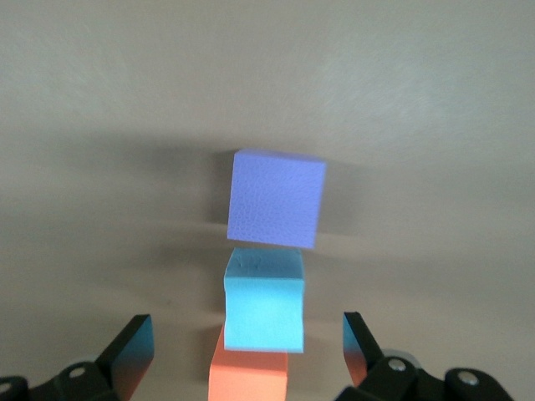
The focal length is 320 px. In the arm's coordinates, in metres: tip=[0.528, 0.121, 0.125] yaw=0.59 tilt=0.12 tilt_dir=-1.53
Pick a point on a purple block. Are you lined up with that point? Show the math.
Purple block: at (276, 199)
Going straight down, the gripper lands at: (259, 265)
Error right in the picture ≈ 0.012 m
Error up in the picture ≈ 0.047 m
Picture right, in the arm's axes = (cos(yaw), sin(yaw)) = (cos(0.59), sin(0.59)) = (0.831, 0.556)
Picture up, in the arm's axes = (-sin(yaw), cos(yaw)) = (-0.556, 0.831)
Move = error right × picture right + error up × picture up = 0.012 × (0.831, 0.556) + 0.047 × (-0.556, 0.831) = (-0.016, 0.046) m
Target = tip + move = (0.528, 0.121) + (-0.016, 0.046) = (0.512, 0.167) m
Length of the move = √((-0.016)² + 0.046²) = 0.049 m
Lined up (within 0.02 m)? 0.049 ≥ 0.02, so no
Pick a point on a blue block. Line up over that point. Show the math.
Blue block: at (263, 309)
Going straight down, the gripper lands at: (259, 265)
Error right in the picture ≈ 0.004 m
Error up in the picture ≈ -0.027 m
Picture right, in the arm's axes = (cos(yaw), sin(yaw)) = (cos(0.59), sin(0.59)) = (0.831, 0.556)
Picture up, in the arm's axes = (-sin(yaw), cos(yaw)) = (-0.556, 0.831)
Move = error right × picture right + error up × picture up = 0.004 × (0.831, 0.556) + (-0.027) × (-0.556, 0.831) = (0.018, -0.020) m
Target = tip + move = (0.528, 0.121) + (0.018, -0.020) = (0.546, 0.101) m
Length of the move = √(0.018² + (-0.020)²) = 0.027 m
Already lined up (within 0.02 m)? 0.027 ≥ 0.02, so no
